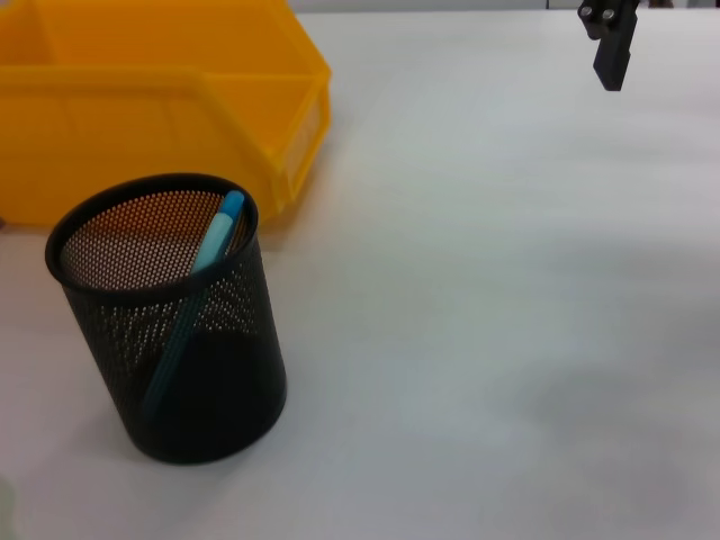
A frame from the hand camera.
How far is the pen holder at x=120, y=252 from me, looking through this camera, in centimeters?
~30.3 centimeters
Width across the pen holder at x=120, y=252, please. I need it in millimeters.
~74 millimeters
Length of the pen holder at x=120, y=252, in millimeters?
~127 millimeters
